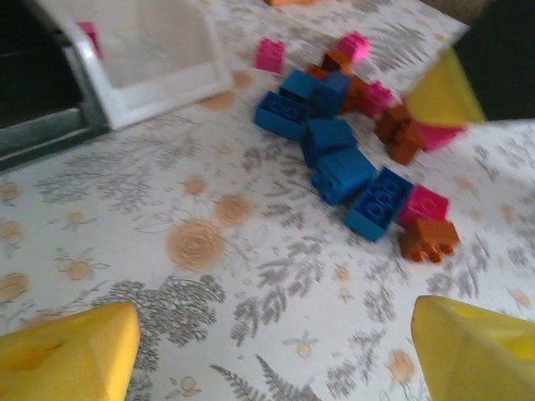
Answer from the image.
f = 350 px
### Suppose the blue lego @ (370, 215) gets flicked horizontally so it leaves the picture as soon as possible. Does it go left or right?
Right.

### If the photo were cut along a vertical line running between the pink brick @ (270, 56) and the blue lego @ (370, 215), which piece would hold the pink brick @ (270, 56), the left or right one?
Left.

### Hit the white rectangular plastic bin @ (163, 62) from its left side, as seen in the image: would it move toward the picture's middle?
Yes.

